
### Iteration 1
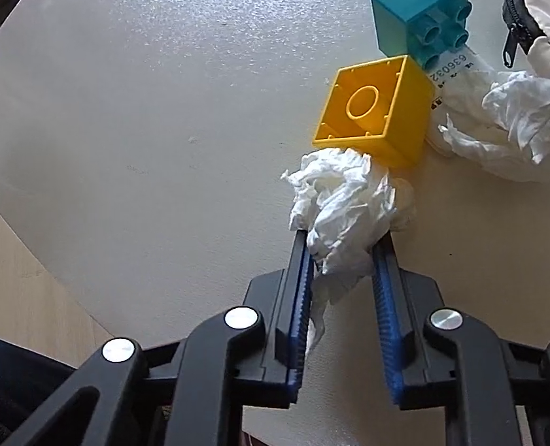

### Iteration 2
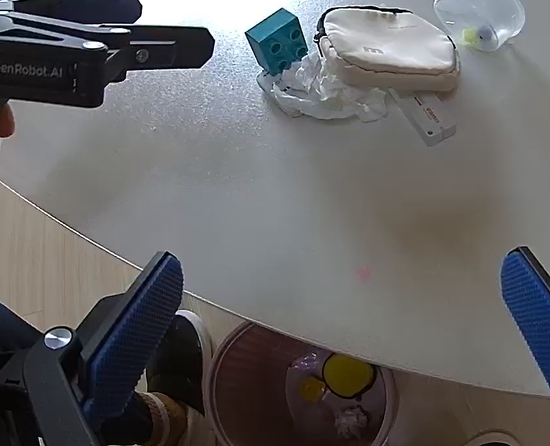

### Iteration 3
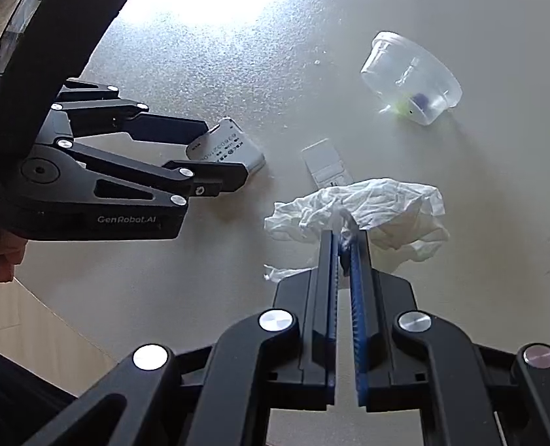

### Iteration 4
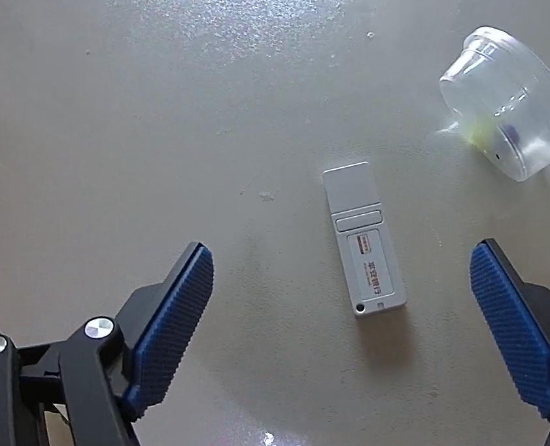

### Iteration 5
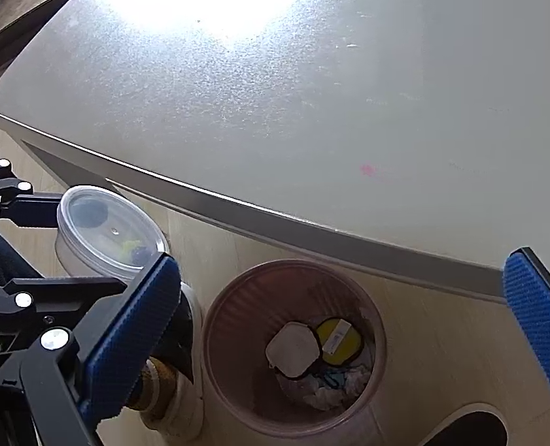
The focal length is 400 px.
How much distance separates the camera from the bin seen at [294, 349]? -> 606 mm
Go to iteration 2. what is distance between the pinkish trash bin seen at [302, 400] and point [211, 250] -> 454 mm
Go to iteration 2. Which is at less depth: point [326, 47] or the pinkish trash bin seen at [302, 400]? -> point [326, 47]
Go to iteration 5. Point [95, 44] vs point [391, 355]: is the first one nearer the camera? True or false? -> true
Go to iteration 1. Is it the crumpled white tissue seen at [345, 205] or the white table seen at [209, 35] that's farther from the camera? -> the white table
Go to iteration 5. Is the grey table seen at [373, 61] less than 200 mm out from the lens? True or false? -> false
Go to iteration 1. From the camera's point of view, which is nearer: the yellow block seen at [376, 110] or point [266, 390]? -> point [266, 390]
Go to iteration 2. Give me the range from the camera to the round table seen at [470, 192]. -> 191 mm
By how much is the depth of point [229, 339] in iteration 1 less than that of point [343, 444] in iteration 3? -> 95 mm
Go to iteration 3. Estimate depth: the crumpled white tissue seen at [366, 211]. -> 134 mm
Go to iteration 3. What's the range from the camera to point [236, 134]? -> 261 mm
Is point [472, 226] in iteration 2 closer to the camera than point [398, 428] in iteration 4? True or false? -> false
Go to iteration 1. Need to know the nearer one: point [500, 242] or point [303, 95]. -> point [500, 242]
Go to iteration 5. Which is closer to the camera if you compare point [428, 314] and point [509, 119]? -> point [509, 119]
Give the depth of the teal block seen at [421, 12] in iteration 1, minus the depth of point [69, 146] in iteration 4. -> -91 mm
